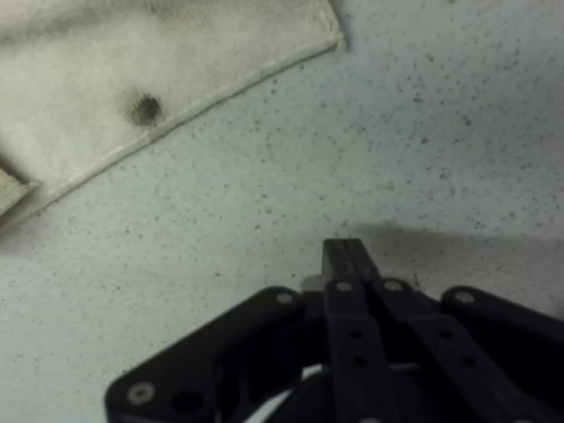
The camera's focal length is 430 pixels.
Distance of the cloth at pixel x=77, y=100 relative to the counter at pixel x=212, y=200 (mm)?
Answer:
They're about 69 millimetres apart.
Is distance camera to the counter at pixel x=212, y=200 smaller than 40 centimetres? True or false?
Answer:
True
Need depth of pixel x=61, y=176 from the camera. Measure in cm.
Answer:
Roughly 19.0 centimetres.
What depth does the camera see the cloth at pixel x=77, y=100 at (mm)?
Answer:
I'd estimate 170 millimetres.
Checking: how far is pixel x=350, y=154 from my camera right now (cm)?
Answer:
It's 17.8 centimetres away.
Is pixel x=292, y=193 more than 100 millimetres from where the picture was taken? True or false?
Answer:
True
